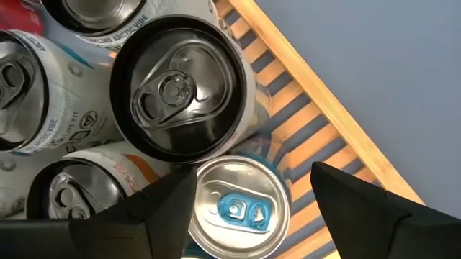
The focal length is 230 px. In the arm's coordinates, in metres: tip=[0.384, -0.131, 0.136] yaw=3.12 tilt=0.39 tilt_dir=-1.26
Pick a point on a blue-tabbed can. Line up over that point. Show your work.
Blue-tabbed can: pixel (238, 208)
Spot straight below the gripper: (254, 172)
Gap right in the picture ≈ -0.008 m
Gap up in the picture ≈ -0.017 m
Picture right, in the arm's axes = (cos(yaw), sin(yaw)) = (cos(3.12), sin(3.12)) = (-1.000, 0.022)
Picture up, in the arm's axes = (-sin(yaw), cos(yaw)) = (-0.022, -1.000)
Move = gap right × picture right + gap up × picture up = -0.008 × (-1.000, 0.022) + (-0.017) × (-0.022, -1.000) = (0.008, 0.017) m
Goal = tip + move = (0.384, -0.131) + (0.008, 0.017) = (0.392, -0.114) m
Distance to move = √(0.008² + 0.017²) = 0.019 m
Lined up before moving (within 0.02 m)? 0.019 < 0.02, so yes
